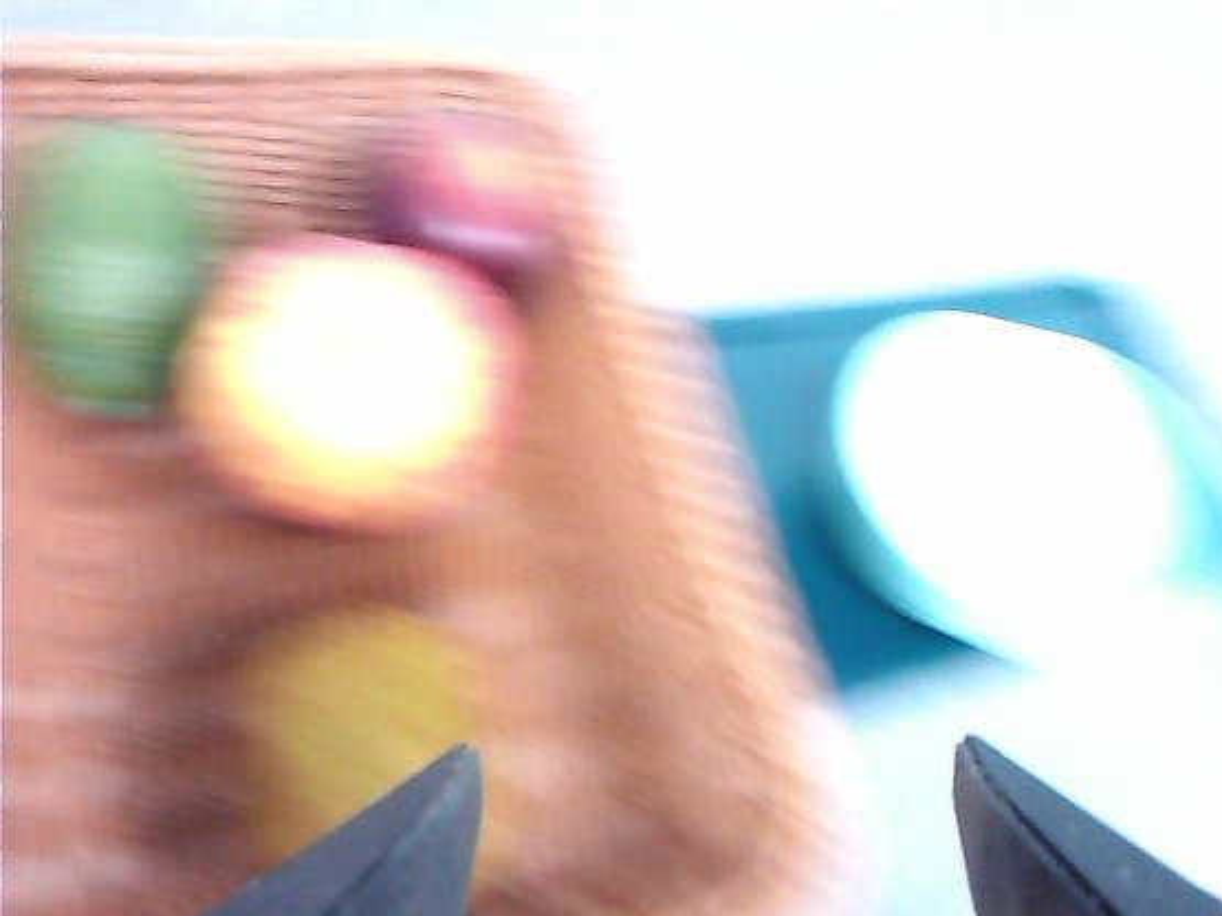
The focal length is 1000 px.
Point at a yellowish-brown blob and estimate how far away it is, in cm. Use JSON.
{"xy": [355, 705], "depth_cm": 22.5}
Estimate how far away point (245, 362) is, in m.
0.240
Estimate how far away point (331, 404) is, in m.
0.238
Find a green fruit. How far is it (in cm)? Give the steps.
Location: (100, 265)
Edges: (84, 409), (142, 129)
Size in pixels = √((142 − 84)² + (409 − 129)²) = 286 px
Physical size ≈ 7.5 cm
Depth = focal length × physical size / size in pixels = 1000 × 7.5 / 286 = 26.2 cm
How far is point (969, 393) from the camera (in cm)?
36.7
